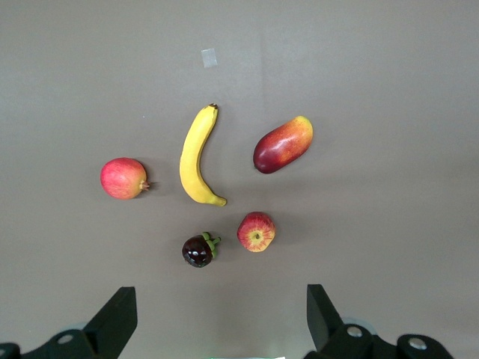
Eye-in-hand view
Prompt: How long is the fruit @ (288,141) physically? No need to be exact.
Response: Approx. 12 centimeters.

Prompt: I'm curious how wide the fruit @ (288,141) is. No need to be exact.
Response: Approx. 6 centimeters.

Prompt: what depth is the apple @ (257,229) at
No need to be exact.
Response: Approx. 52 centimeters.

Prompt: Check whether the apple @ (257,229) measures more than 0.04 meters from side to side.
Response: Yes.

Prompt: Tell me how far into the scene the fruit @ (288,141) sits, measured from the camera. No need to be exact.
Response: Approx. 49 centimeters.

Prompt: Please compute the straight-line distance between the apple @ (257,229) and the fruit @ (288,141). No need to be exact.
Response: Approx. 17 centimeters.

